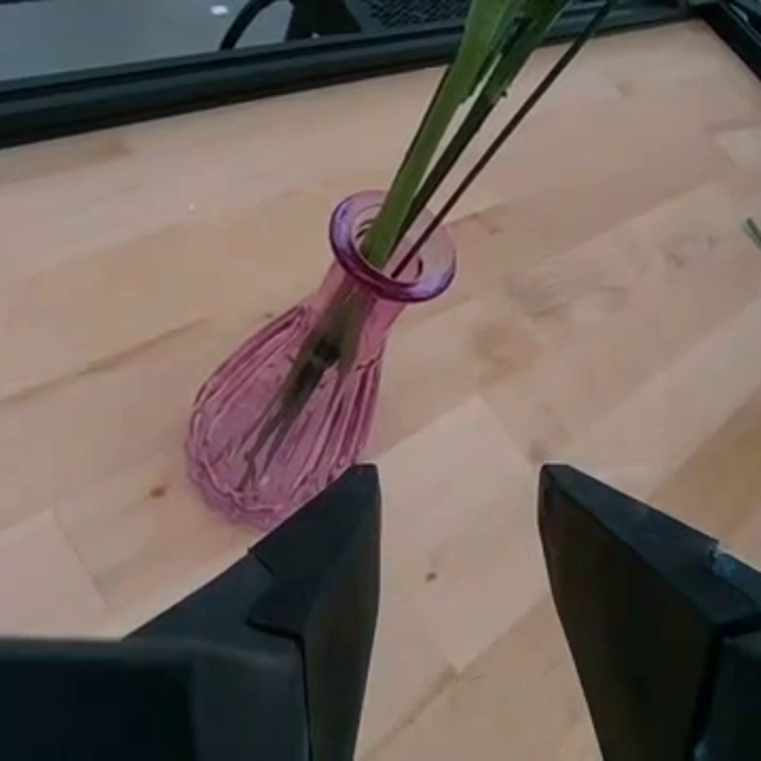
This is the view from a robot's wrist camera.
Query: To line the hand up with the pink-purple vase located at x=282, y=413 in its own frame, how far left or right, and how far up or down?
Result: left 0.049 meters, then down 0.032 meters
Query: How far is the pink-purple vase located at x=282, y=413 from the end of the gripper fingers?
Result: 0.132 meters
